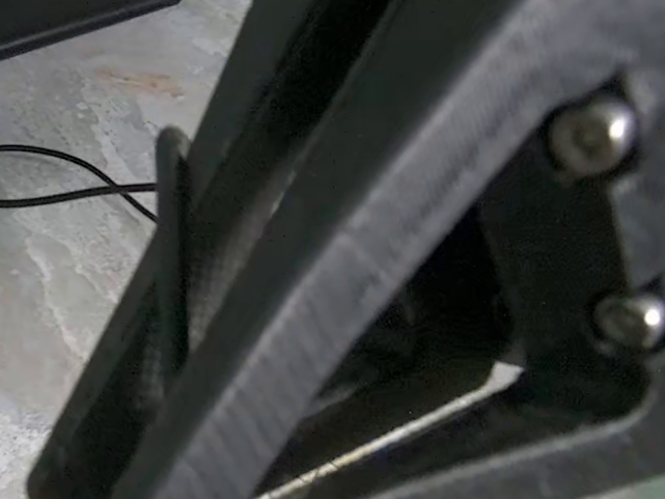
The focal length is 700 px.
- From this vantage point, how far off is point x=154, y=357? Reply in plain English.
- It's about 8.4cm away.
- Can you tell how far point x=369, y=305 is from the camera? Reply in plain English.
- Approximately 7.2cm.
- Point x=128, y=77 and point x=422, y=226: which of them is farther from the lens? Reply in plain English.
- Point x=128, y=77 is deeper.
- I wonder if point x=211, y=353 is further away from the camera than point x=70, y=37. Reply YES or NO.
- NO
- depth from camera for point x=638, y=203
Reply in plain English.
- 8.3cm from the camera.
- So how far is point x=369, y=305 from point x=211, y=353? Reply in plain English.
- It's about 1.7cm.
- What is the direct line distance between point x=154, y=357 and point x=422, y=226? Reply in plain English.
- 3.6cm
